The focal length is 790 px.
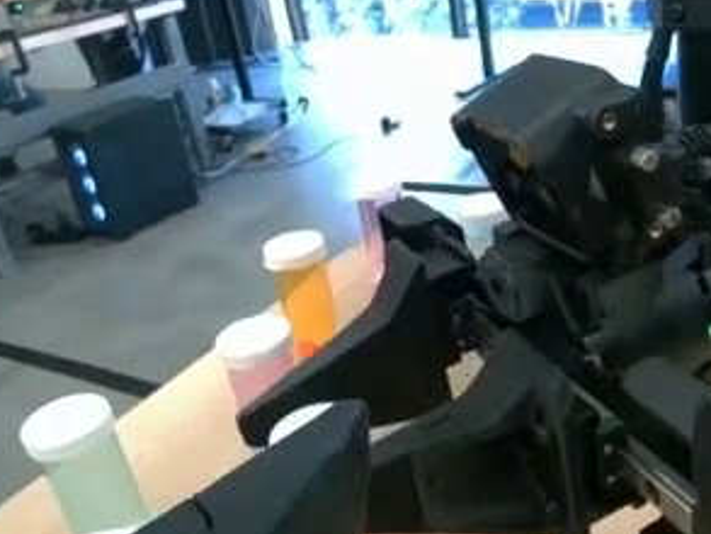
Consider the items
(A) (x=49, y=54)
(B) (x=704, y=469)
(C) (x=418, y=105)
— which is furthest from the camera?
(C) (x=418, y=105)

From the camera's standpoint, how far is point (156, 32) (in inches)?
147.69

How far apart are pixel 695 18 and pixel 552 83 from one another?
0.153 feet

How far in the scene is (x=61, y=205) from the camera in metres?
3.460

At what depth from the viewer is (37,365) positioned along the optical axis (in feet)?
8.212

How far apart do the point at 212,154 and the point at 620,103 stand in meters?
3.882

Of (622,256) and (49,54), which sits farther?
(49,54)

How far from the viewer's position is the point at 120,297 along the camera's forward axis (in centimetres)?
282.7

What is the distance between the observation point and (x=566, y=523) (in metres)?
0.198

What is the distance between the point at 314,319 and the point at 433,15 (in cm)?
479.4

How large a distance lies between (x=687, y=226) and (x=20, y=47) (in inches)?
130.11

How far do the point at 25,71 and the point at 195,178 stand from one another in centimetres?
75.1

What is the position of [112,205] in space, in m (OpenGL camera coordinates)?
(-0.935, 0.240, -3.239)

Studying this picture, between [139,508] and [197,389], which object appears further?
[197,389]

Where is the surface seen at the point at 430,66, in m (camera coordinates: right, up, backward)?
(0.489, 1.258, -4.975)

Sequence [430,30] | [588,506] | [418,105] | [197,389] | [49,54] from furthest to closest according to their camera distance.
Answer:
1. [430,30]
2. [418,105]
3. [49,54]
4. [197,389]
5. [588,506]

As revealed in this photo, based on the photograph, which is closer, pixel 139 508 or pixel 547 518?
pixel 547 518

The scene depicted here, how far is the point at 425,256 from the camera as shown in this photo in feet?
0.878

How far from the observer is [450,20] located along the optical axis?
4.837m

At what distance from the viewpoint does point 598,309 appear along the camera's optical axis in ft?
0.678

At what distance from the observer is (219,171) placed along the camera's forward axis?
12.488ft

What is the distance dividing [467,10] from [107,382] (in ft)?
11.115

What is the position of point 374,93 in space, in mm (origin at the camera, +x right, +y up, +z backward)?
(130, 1005, -4631)
